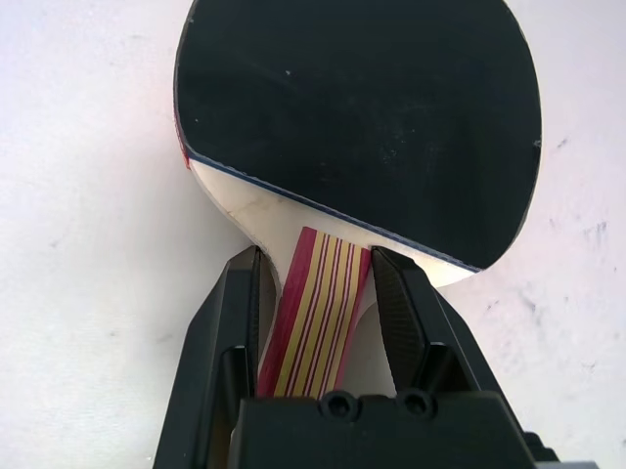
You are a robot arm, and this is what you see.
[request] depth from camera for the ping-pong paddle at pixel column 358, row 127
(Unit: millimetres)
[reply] About 147 mm from the camera.
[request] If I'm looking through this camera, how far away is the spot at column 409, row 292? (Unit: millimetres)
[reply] It's about 108 mm away.
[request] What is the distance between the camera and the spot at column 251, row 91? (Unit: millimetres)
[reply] About 137 mm.
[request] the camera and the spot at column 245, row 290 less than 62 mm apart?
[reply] no
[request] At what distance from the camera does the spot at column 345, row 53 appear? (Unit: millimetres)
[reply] It's about 151 mm away.
